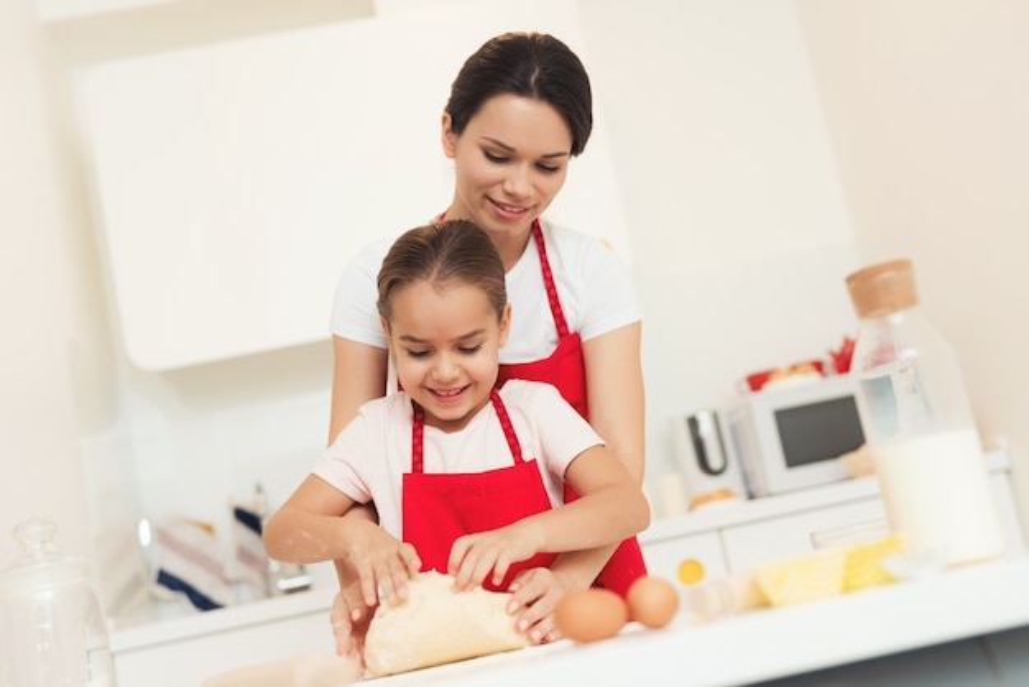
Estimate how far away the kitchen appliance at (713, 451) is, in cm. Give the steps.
Opposite edges: (708, 408), (734, 497)
Physical size ≈ 20.5 cm
Size in pixels = √((734 - 708)² + (497 - 408)²) = 93 px
Focal length ≈ 1180 px
Distance = focal length × physical size / size in pixels = 1180 × 20.5 / 93 = 260.1 cm
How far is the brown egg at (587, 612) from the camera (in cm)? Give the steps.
Opposite edges: (554, 615), (628, 615)
Physical size ≈ 4.3 cm
Size in pixels = 628 - 554 = 74 px
Distance = focal length × physical size / size in pixels = 1180 × 4.3 / 74 = 68.6 cm
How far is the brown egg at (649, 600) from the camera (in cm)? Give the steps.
Opposite edges: (626, 602), (679, 602)
Physical size ≈ 3.1 cm
Size in pixels = 679 - 626 = 53 px
Distance = focal length × physical size / size in pixels = 1180 × 3.1 / 53 = 69.0 cm
